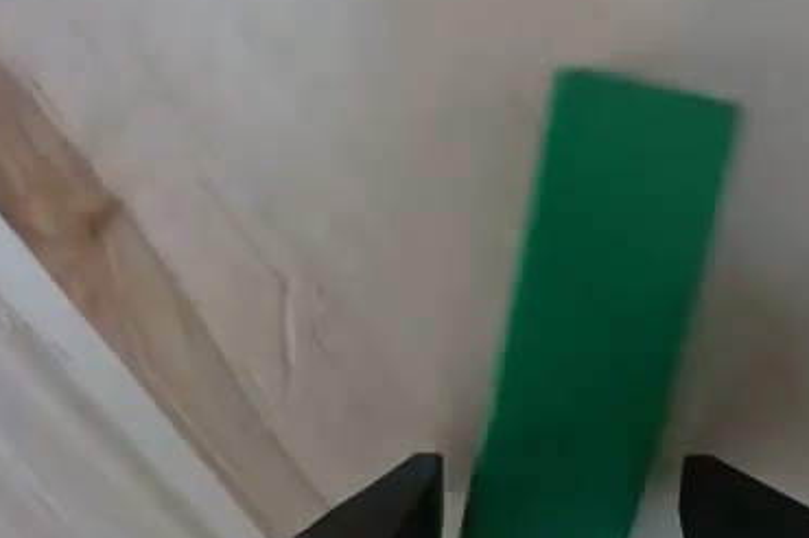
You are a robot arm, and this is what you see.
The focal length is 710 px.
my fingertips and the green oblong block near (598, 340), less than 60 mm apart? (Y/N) Y
